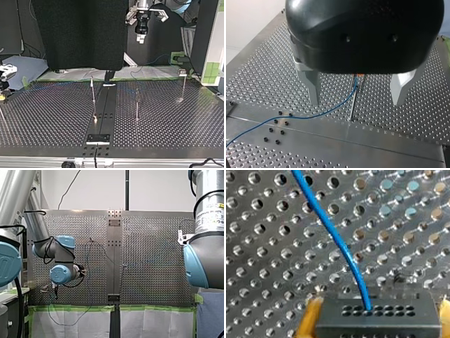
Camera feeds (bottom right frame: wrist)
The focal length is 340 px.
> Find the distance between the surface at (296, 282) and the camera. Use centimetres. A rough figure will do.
30cm, roughly.
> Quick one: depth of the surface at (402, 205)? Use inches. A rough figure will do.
Roughly 10in.
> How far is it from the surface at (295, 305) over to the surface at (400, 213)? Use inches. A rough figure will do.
Somewhere around 5in.
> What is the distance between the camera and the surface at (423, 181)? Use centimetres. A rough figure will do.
25cm or so.
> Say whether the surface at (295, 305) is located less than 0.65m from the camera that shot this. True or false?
True.
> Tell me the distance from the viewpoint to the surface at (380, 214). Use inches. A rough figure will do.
I'd say 10in.
